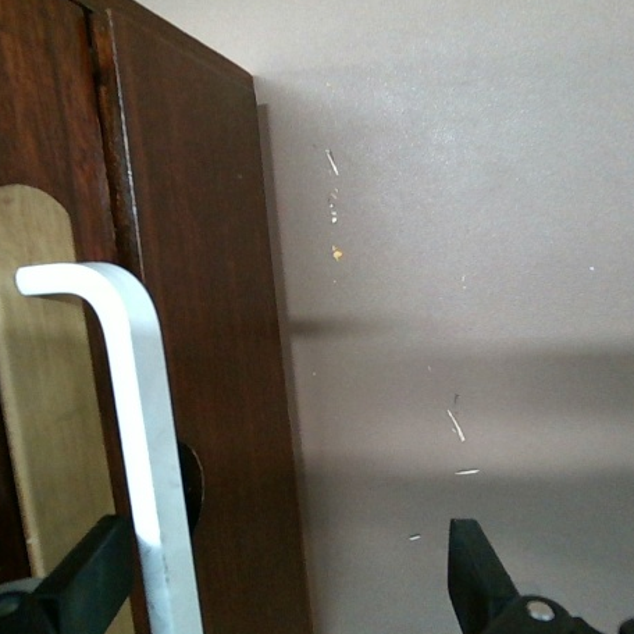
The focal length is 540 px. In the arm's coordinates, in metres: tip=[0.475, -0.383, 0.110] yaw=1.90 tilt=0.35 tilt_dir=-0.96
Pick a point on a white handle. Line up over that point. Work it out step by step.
White handle: pixel (121, 303)
Going straight down, the gripper lands at: (383, 407)
Error right in the picture ≈ -0.026 m
Error up in the picture ≈ 0.073 m
Picture right, in the arm's axes = (cos(yaw), sin(yaw)) = (cos(1.90), sin(1.90)) = (-0.323, 0.946)
Picture up, in the arm's axes = (-sin(yaw), cos(yaw)) = (-0.946, -0.323)
Move = error right × picture right + error up × picture up = -0.026 × (-0.323, 0.946) + 0.073 × (-0.946, -0.323) = (-0.061, -0.048) m
Target = tip + move = (0.475, -0.383) + (-0.061, -0.048) = (0.414, -0.431) m
Distance to move = √((-0.061)² + (-0.048)²) = 0.078 m
Lined up to begin with (within 0.02 m)? 0.078 ≥ 0.02, so no
